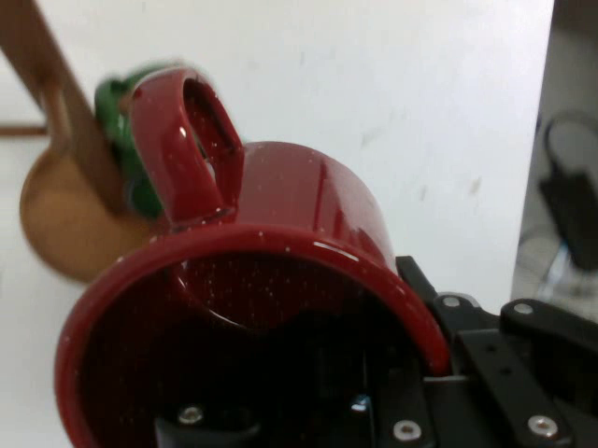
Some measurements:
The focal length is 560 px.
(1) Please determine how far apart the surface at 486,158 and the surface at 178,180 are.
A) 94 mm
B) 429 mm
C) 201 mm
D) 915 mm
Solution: B
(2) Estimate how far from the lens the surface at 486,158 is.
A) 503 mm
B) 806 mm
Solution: A
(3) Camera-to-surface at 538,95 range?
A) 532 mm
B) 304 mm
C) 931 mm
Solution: A
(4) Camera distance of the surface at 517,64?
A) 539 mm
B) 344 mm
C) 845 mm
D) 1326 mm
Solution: A
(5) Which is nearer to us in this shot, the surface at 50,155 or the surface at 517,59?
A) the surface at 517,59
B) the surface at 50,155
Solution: B
